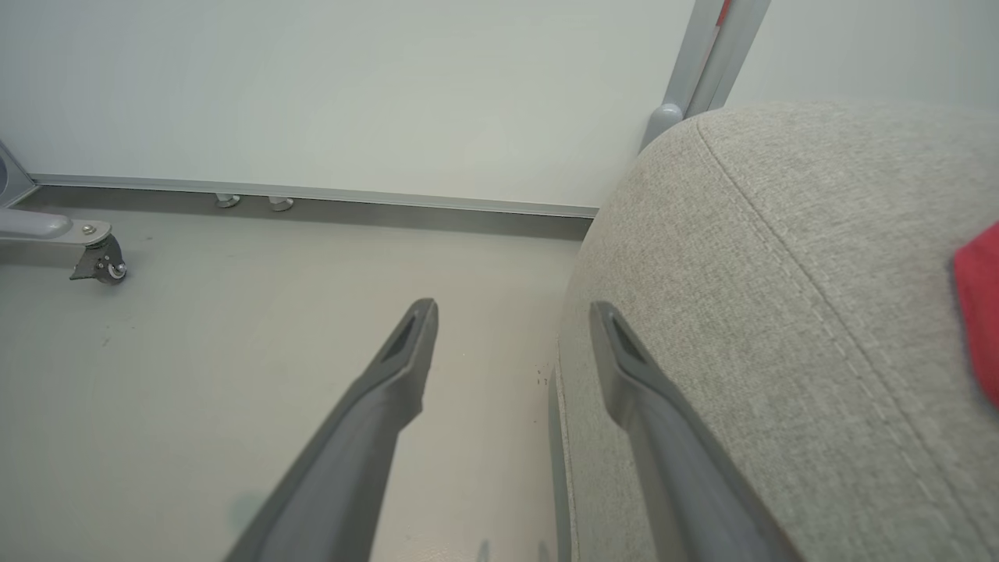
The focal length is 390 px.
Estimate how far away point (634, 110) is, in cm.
47.8
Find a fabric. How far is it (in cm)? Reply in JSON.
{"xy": [789, 215], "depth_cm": 14.5}
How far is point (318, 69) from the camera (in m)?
0.454
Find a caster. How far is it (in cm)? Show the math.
Position in the image: (102, 264)
Opposite edges: (97, 280), (104, 238)
Size in pixels = √((104 - 97)² + (280 - 238)²) = 43 px
Physical size ≈ 5.8 cm
Depth = focal length × physical size / size in pixels = 390 × 5.8 / 43 = 52.6 cm
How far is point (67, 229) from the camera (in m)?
0.490
